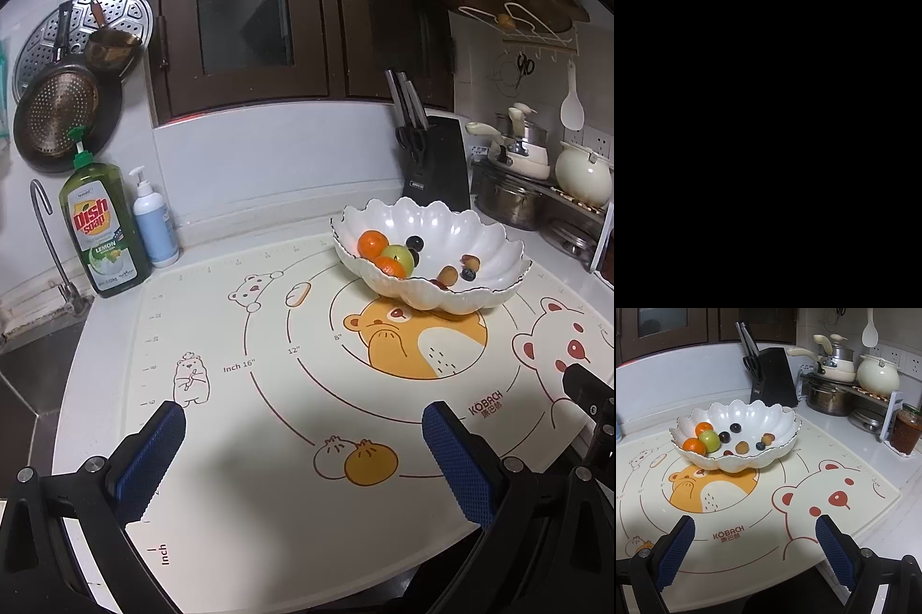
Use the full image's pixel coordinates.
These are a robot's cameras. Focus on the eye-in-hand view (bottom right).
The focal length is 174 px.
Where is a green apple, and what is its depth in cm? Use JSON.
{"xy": [710, 441], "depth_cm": 35.2}
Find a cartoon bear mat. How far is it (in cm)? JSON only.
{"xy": [873, 497], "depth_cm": 27.2}
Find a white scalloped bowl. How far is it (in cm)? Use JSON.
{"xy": [753, 416], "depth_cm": 46.7}
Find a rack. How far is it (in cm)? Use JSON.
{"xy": [868, 394], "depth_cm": 42.5}
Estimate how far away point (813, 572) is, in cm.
18.9
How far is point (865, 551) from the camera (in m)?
0.068
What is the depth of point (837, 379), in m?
0.513
